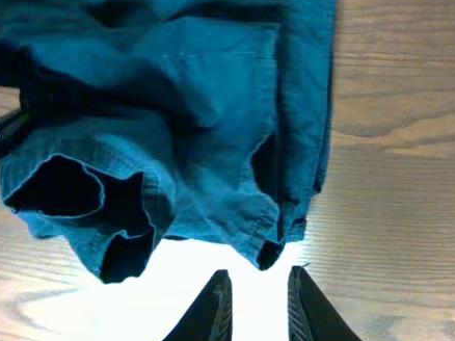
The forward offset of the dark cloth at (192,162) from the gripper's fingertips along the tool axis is 7.9 inches.
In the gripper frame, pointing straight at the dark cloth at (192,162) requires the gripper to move down.
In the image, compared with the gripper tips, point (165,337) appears lower.
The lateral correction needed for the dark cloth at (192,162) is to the left.
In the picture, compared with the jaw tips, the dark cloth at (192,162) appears higher.
